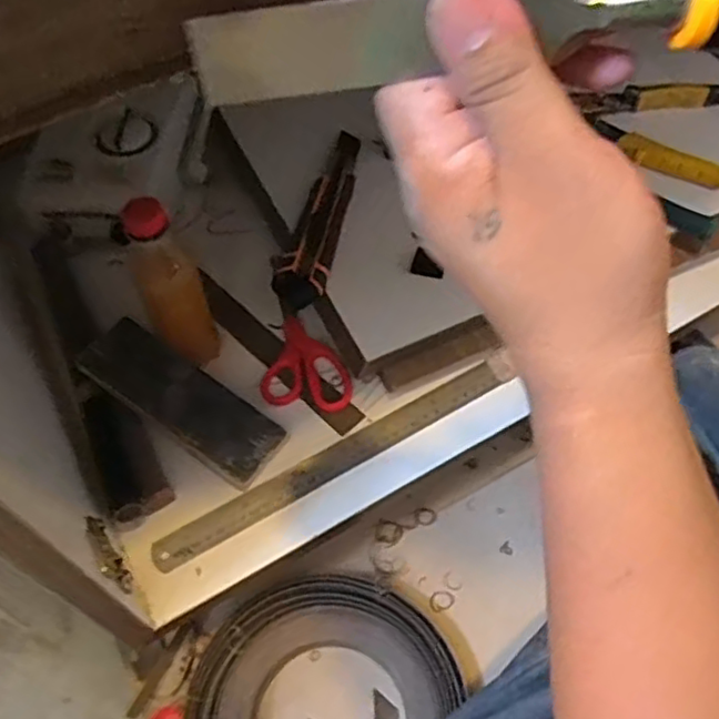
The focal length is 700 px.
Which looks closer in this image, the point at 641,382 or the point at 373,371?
the point at 641,382

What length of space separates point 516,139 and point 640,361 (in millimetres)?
75

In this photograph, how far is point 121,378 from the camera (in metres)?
0.58

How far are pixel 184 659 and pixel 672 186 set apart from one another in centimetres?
63.5

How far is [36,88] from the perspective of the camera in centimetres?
19.4

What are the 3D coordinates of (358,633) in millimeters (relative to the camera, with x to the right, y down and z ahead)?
(0, 239, 614)

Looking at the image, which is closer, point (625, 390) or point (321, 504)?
point (625, 390)

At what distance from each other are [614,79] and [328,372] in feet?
1.42

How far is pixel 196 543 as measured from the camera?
1.794 ft

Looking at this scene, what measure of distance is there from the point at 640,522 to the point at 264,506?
38.6cm

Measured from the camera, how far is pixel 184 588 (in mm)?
526

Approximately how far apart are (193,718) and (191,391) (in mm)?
268

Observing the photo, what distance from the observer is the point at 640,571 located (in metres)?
0.22

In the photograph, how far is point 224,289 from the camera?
0.68 m

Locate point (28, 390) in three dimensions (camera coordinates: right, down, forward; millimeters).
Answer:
(-267, 25, 568)

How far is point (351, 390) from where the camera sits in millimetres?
613

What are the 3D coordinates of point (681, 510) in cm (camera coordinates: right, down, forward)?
(10.0, 4.7, 21.9)

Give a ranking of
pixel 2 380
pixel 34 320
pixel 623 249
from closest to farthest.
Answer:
pixel 623 249, pixel 2 380, pixel 34 320

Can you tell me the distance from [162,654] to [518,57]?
60.7 cm

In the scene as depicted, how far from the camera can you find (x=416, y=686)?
1.923 ft

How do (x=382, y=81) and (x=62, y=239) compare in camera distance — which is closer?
(x=382, y=81)

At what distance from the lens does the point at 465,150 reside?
0.676 feet

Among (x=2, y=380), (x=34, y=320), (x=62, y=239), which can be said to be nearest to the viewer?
(x=2, y=380)
